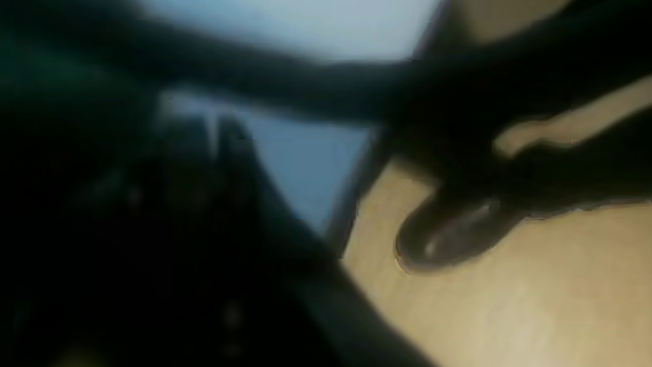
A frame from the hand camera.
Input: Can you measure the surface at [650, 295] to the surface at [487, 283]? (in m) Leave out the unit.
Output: 0.36
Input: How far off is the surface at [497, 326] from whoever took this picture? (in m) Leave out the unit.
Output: 1.24
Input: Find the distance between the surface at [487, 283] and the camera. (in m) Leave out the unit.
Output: 1.25
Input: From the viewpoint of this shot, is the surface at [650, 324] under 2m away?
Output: Yes.
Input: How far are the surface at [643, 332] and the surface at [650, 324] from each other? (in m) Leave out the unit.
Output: 0.02
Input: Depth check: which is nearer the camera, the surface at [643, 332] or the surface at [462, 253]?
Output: surface at [462, 253]
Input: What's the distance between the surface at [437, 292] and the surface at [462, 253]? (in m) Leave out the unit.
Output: 0.08
